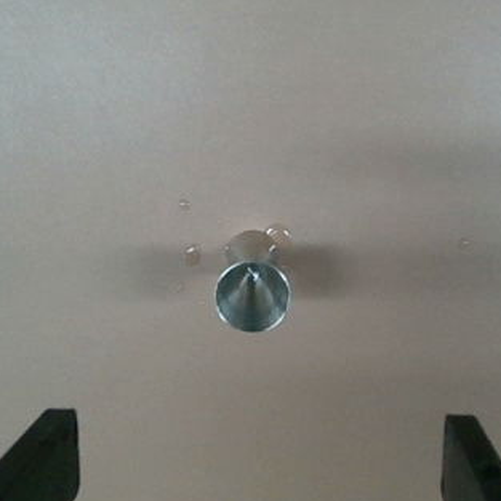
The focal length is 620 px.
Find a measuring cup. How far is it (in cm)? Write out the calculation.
Position in the image: (253, 290)
Opposite edges: (218, 281), (287, 281)
Size in the image = 287 - 218 = 69 px
Real size ≈ 4.4 cm
Depth = focal length * real size / size in the image = 620 * 4.4 / 69 = 39.5 cm
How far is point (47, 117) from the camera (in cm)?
47.8
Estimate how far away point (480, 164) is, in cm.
51.0
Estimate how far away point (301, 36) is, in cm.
48.2
